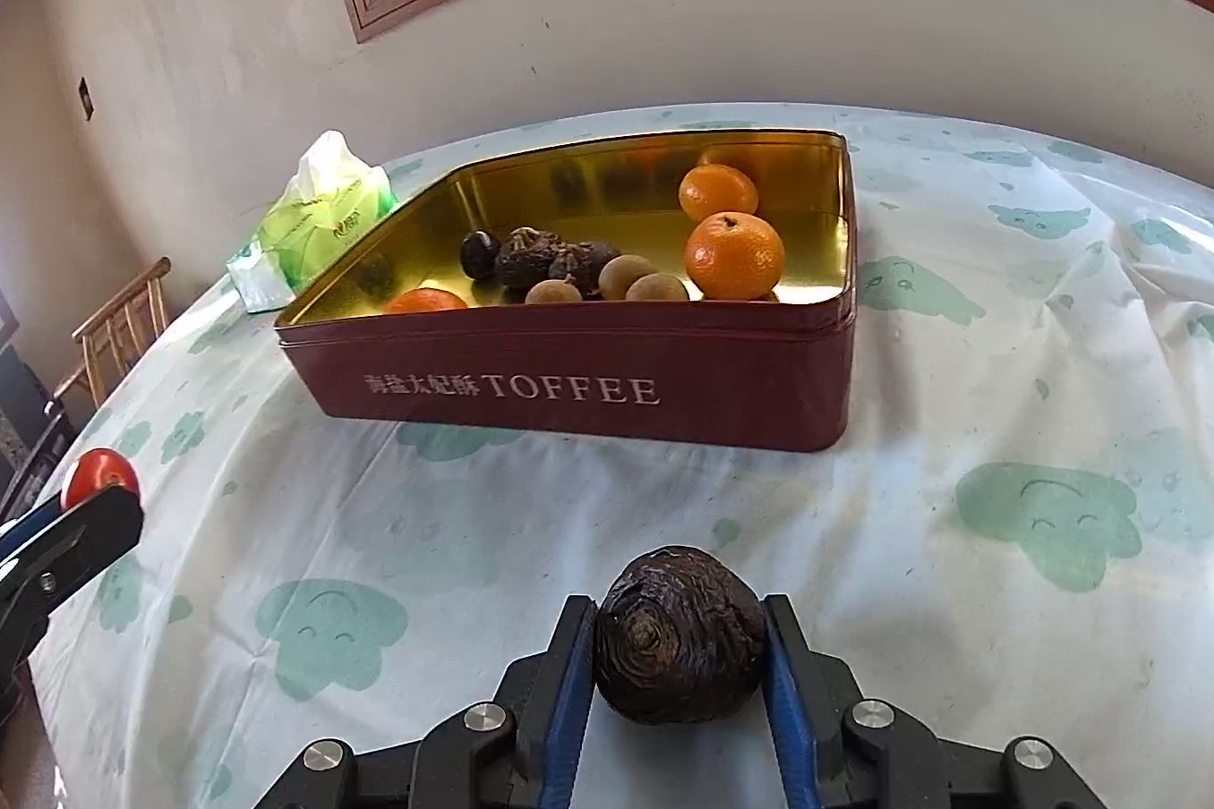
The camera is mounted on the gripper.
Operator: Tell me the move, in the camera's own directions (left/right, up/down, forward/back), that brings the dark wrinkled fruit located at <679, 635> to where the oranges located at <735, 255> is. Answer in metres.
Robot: right 0.02 m, up 0.11 m and forward 0.10 m
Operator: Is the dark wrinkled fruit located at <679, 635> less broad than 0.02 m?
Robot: no
